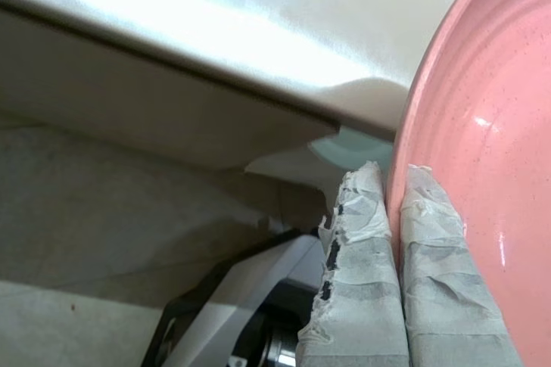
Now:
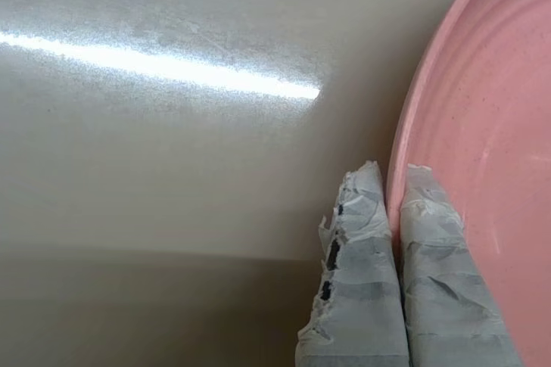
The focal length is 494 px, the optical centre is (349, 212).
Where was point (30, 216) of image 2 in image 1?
out of view
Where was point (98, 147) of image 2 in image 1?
out of view
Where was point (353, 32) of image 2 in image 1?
out of view
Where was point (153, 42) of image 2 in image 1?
out of view
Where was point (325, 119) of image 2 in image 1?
out of view
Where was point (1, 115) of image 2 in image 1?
out of view
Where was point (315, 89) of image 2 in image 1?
out of view
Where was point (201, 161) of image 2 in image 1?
out of view
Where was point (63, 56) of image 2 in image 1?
out of view
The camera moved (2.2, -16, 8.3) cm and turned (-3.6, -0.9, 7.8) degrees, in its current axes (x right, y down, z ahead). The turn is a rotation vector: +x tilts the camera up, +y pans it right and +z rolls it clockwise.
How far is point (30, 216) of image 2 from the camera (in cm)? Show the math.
Same point in image 1: out of view, so can't triangulate
Estimated depth ≈ 13.2 cm
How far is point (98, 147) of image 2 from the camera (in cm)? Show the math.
Same point in image 1: out of view, so can't triangulate
Estimated depth ≈ 13.6 cm
